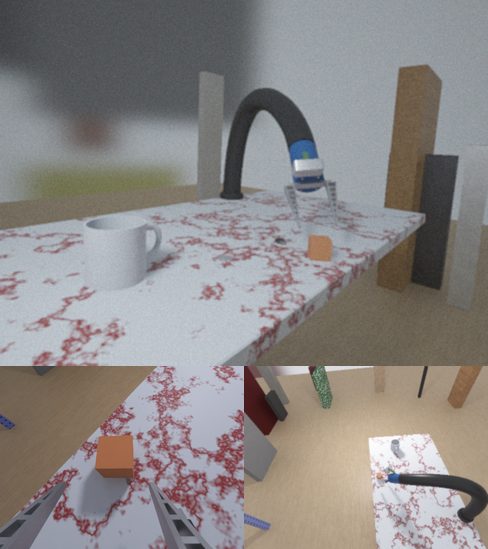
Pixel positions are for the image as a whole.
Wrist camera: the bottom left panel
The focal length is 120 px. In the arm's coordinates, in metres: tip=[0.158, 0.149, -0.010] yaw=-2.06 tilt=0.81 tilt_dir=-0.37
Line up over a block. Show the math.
Block: at (115, 456)
Going straight down, the gripper lands at: (116, 492)
Gap right in the picture ≈ 0.004 m
Gap up in the picture ≈ 0.031 m
Picture right, in the arm's axes = (cos(yaw), sin(yaw)) = (cos(-2.06), sin(-2.06)) = (-0.470, -0.883)
Picture up, in the arm's axes = (-sin(yaw), cos(yaw)) = (0.883, -0.470)
Move = gap right × picture right + gap up × picture up = 0.004 × (-0.470, -0.883) + 0.031 × (0.883, -0.470) = (0.025, -0.018) m
Goal = tip + move = (0.158, 0.149) + (0.025, -0.018) = (0.183, 0.131) m
Length of the move = √(0.025² + (-0.018)²) = 0.031 m
Already lined up (within 0.02 m)? 0.031 ≥ 0.02, so no
